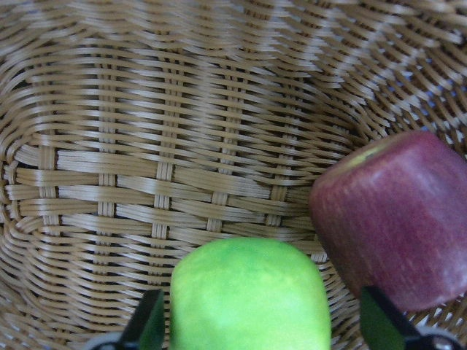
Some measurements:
Q: lateral offset of the red apple at (388,207) from the end effector's fingertips. Answer in a sentence.
=> That's 5.3 cm right.
I'd like to know the vertical offset, gripper frame, from my fingers' line to the red apple at (388,207). Answer in a sentence.
=> Shift 4.6 cm up to line up.
Guess how far the red apple at (388,207) is from the lens. Answer in a sentence.
=> The red apple at (388,207) sits about 14.2 cm away.
